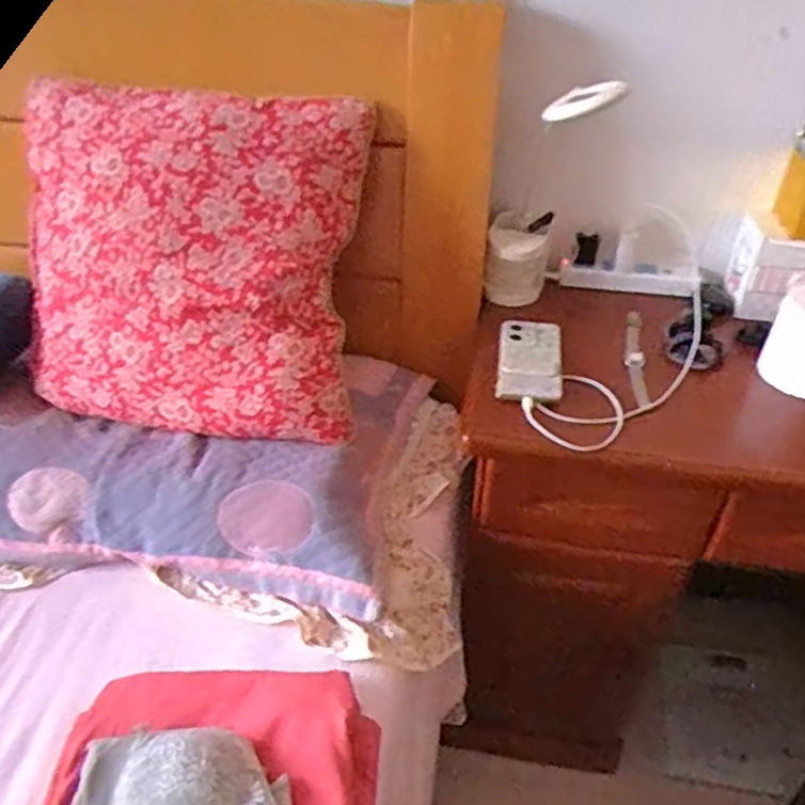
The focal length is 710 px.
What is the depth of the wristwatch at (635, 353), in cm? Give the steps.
Endpoints: (630, 311), (639, 406)
Actual span: about 12.5 cm
Span in pixels = sqrt((639 - 630)^2 + (406 - 311)^2) = 95 px
Depth = focal length * actual span / span in pixels = 710 * 12.5 / 95 = 93.4 cm
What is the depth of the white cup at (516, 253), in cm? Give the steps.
Endpoints: (514, 211), (505, 307)
Actual span: about 13.8 cm
Span in pixels = sqrt((514 - 505)^2 + (307 - 211)^2) = 96 px
Depth = focal length * actual span / span in pixels = 710 * 13.8 / 96 = 102.1 cm
